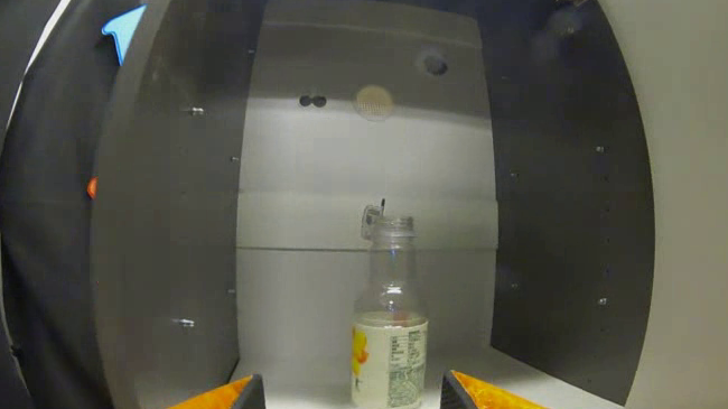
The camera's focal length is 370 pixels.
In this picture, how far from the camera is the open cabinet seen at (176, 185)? I'd say 19.6 cm.
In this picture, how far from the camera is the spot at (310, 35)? I'd say 46.4 cm.
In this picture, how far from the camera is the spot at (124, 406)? I'd say 10.7 cm.
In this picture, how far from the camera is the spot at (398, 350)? I'd say 23.7 cm.
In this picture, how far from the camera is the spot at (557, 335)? I'd say 31.4 cm.
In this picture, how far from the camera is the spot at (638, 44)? I'd say 20.7 cm.
